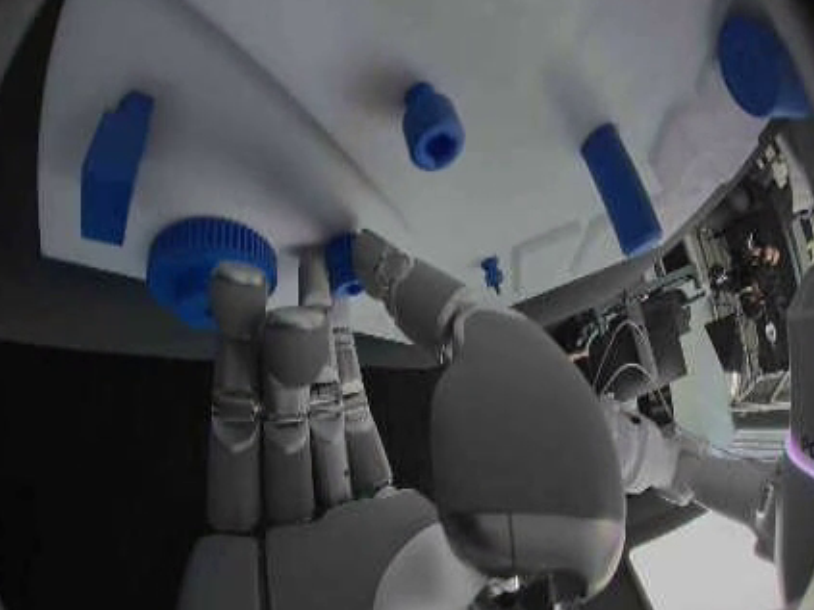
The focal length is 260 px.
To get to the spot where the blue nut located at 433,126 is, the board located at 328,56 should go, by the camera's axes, 2 centimetres right, 1 centimetre down and 1 centimetre forward.
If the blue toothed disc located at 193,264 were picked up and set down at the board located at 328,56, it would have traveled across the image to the right.
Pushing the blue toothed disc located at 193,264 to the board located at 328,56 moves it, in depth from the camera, closer
